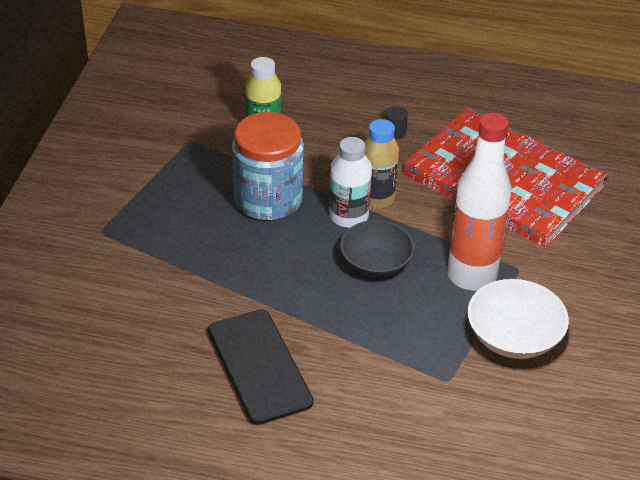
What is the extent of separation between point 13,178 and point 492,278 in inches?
28.03

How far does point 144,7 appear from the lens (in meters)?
1.973

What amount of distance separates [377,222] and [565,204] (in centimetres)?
24.0

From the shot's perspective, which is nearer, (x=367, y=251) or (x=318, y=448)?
(x=318, y=448)

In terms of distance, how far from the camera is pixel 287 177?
1.604 m

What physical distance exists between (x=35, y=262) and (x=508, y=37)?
1684mm

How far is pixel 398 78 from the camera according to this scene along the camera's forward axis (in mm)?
1863

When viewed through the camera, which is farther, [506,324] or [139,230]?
[139,230]

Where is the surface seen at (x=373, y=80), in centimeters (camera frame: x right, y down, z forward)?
(7.4, -22.2, 185.8)

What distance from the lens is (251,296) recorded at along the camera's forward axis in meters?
1.558

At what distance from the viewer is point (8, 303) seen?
1542 mm

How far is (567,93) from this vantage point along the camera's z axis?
1847 mm

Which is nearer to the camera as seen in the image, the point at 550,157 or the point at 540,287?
the point at 540,287

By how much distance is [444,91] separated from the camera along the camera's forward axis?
1844mm

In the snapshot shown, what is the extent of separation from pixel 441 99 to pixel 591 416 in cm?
56.0

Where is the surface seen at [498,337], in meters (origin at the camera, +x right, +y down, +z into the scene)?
(0.202, 0.110, 1.515)

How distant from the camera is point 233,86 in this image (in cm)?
184.2
